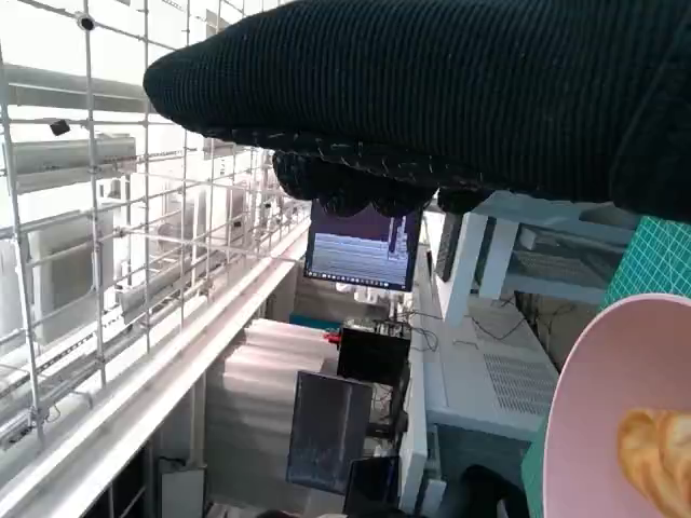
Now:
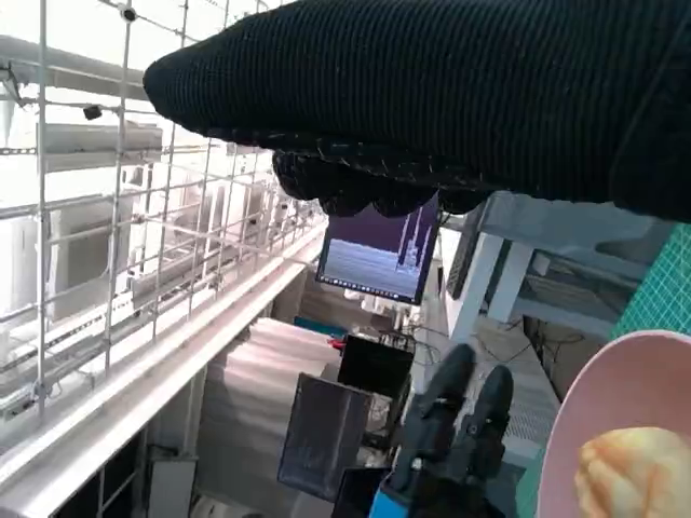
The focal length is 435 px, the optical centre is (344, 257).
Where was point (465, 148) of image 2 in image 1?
on the gripper
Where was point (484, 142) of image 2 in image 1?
on the gripper
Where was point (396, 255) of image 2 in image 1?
[386, 243]
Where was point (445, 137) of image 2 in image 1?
on the gripper
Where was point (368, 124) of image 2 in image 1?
on the gripper
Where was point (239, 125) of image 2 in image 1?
on the gripper
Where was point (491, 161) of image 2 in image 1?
on the gripper
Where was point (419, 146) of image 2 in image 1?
on the gripper
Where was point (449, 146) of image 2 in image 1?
on the gripper
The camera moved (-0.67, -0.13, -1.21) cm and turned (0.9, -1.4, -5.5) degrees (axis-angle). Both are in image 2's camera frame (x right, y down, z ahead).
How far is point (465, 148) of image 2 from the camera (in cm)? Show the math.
Match in image 1: it moves with the camera, so can't triangulate
Depth by eye ~ 6.2 cm
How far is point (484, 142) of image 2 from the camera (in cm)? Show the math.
Match in image 1: it moves with the camera, so can't triangulate
Depth by eye ~ 6.0 cm
